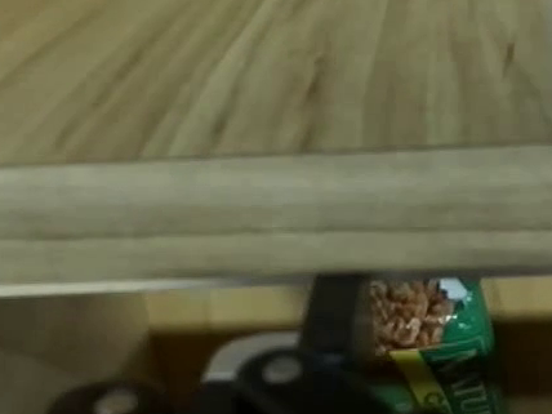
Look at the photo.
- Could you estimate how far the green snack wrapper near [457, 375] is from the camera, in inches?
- 10.0 in
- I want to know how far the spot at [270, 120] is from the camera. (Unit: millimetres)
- 148 mm
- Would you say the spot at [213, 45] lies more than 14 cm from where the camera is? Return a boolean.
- True
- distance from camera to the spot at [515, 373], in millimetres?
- 275 mm
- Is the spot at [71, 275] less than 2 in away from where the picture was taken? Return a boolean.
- False
